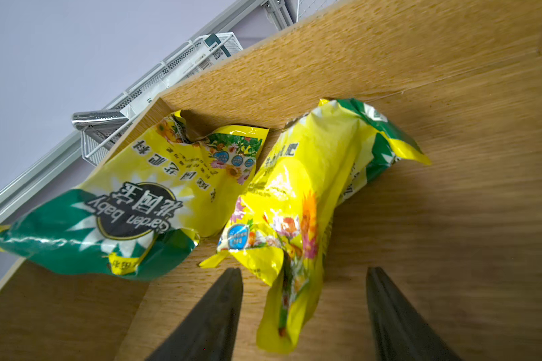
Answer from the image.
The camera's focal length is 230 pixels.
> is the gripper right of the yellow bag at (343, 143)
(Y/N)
N
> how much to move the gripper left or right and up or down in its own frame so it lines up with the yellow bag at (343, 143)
15 mm to the right / 44 mm up
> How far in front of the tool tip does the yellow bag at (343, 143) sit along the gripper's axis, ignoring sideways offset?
37 mm
